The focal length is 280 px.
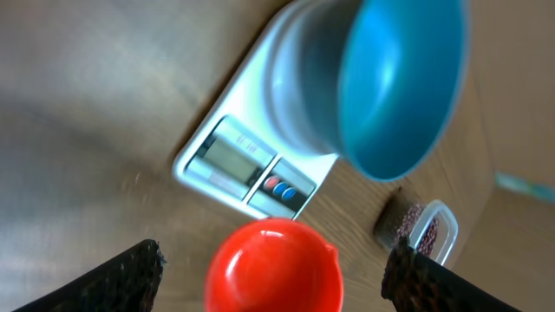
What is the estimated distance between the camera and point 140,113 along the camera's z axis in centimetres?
20.3

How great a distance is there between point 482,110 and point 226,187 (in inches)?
24.51

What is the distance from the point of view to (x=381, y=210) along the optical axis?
45.8cm

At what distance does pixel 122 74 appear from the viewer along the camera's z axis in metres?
0.189

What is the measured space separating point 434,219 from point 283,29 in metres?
0.429

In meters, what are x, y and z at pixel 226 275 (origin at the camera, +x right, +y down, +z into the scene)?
(-0.024, 0.054, 0.128)

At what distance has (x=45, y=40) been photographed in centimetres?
16.2

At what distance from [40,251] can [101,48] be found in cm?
14.2

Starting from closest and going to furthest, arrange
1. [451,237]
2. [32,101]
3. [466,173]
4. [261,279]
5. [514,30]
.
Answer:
[261,279]
[32,101]
[514,30]
[451,237]
[466,173]

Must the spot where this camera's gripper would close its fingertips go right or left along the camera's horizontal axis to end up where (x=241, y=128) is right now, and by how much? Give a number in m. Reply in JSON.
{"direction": "left", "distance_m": 0.029}

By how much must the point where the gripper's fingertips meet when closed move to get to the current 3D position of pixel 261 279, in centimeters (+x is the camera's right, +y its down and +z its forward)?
(-0.7, 2.5, 3.8)

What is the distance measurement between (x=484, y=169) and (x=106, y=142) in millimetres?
857

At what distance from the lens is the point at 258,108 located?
0.234 meters

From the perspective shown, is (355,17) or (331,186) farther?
(331,186)

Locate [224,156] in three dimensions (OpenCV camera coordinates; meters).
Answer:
(-0.045, 0.000, 0.233)

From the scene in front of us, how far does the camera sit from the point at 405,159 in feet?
0.867

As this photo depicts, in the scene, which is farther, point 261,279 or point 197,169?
point 197,169

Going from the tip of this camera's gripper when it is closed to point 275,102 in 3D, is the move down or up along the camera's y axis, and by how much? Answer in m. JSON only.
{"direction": "up", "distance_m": 0.078}

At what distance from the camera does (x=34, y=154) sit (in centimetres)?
17.3

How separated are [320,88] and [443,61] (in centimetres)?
14.7

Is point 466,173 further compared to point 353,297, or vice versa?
point 466,173

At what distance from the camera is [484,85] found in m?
0.545

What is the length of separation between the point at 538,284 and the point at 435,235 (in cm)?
46.1

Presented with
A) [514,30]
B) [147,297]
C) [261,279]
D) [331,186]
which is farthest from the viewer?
[514,30]

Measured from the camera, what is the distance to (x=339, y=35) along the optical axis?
6.98 inches

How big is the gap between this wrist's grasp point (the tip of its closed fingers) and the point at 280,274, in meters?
0.046

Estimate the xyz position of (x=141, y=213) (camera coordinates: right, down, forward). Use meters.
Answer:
(-0.109, 0.045, 0.223)
